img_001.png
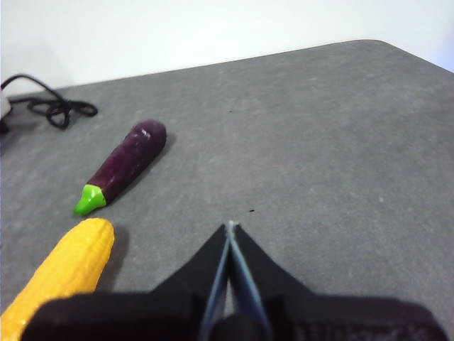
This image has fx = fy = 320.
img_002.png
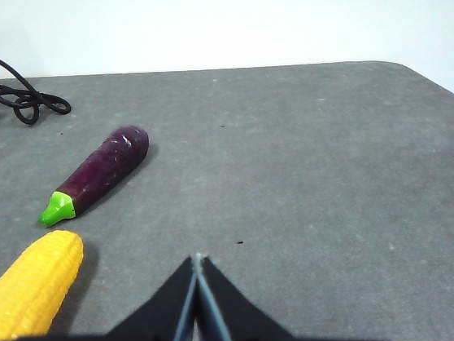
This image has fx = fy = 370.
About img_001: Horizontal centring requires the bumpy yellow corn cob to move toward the right.
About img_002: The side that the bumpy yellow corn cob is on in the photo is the left.
